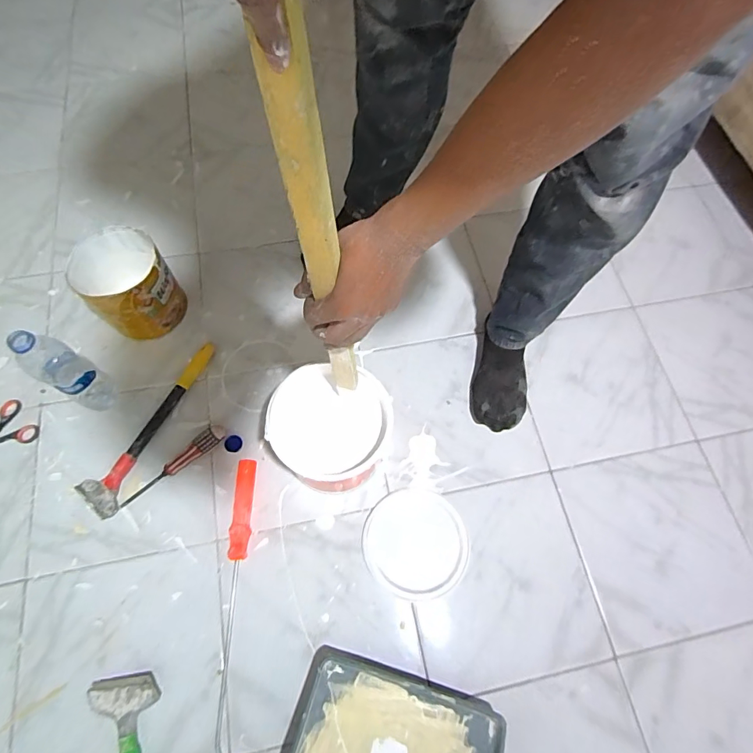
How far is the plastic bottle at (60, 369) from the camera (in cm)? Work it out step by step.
Edge pixels: (6, 338), (114, 396)
Real size parallel to the image plane ~ 20.1 cm
Size in the image = sqrt((114 - 6)**2 + (396 - 338)**2) = 123 px
Focal length ~ 440 px
Depth = focal length * real size / size in the image = 440 * 20.1 / 123 = 71.9 cm
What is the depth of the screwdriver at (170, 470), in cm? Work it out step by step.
Edge pixels: (119, 507), (223, 429)
Real size parallel to the image plane ~ 22.7 cm
Size in the image = sqrt((223 - 119)**2 + (507 - 429)**2) = 130 px
Depth = focal length * real size / size in the image = 440 * 22.7 / 130 = 76.8 cm
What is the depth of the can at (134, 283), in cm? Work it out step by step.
Edge pixels: (92, 234), (161, 337)
Real size parallel to the image plane ~ 23.3 cm
Size in the image = sqrt((161 - 92)**2 + (337 - 234)**2) = 124 px
Depth = focal length * real size / size in the image = 440 * 23.3 / 124 = 82.7 cm
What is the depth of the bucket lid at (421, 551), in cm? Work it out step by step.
Edge pixels: (415, 489), (415, 601)
Real size parallel to the image plane ~ 19.0 cm
Size in the image = 601 - 489 = 112 px
Depth = focal length * real size / size in the image = 440 * 19.0 / 112 = 74.6 cm
